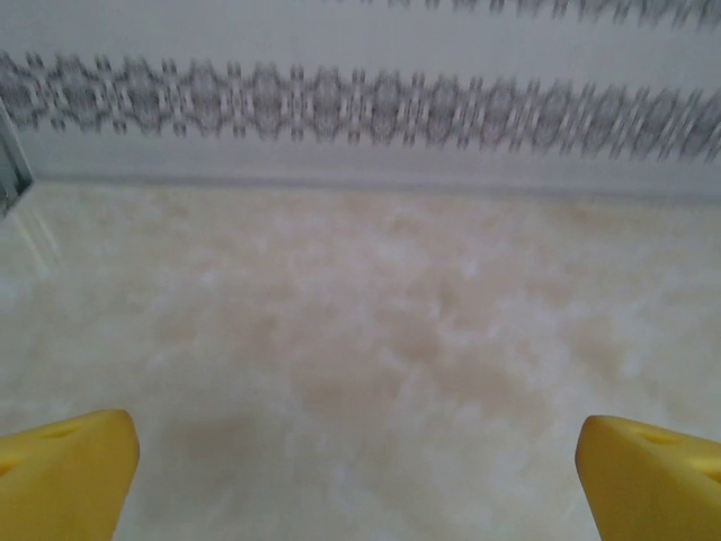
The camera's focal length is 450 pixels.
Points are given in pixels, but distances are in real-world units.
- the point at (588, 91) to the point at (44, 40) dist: 52 centimeters
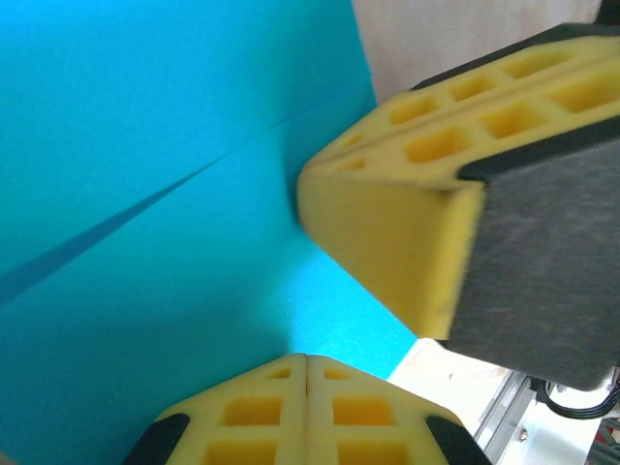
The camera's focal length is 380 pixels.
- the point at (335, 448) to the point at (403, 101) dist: 7 centimeters
